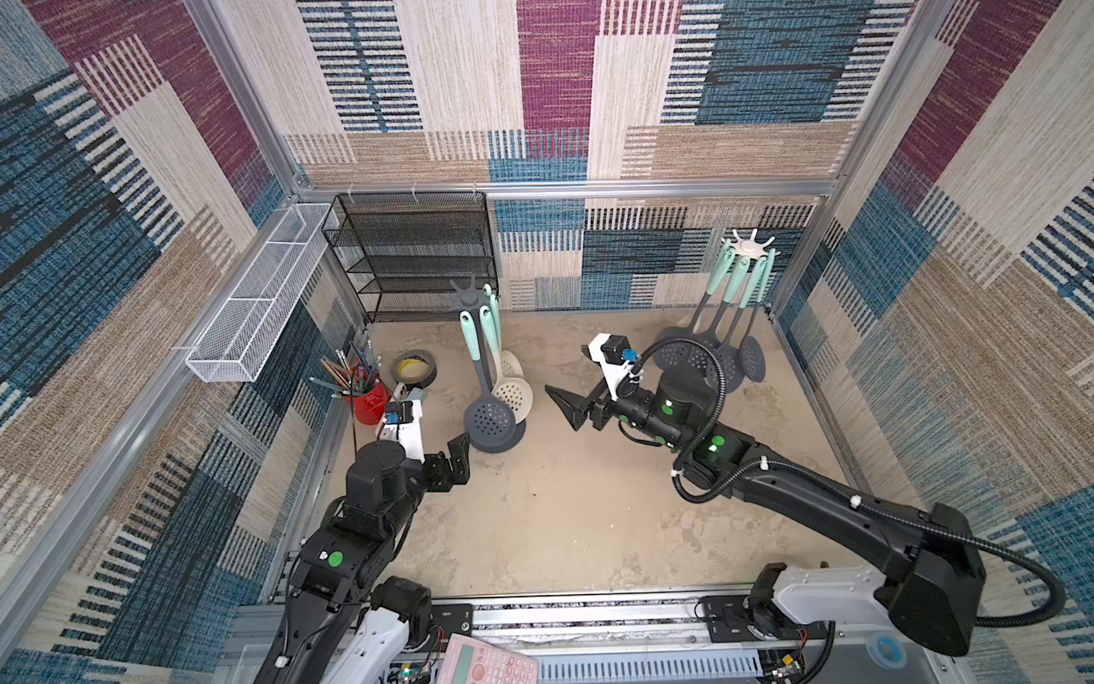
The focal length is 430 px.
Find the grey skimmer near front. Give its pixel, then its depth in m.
(751, 357), 0.955 m
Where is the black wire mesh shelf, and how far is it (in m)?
(403, 252), 1.102 m
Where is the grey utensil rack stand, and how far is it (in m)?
(469, 298), 0.693 m
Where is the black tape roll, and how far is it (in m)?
(413, 367), 1.100 m
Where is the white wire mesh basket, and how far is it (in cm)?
(239, 341), 72.0 cm
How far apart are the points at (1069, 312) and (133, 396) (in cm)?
122.6
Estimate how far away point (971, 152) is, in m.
0.671
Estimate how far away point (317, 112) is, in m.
0.830
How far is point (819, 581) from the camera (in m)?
0.585
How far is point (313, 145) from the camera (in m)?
0.879
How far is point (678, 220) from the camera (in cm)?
105.4
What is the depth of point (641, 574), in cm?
80.3
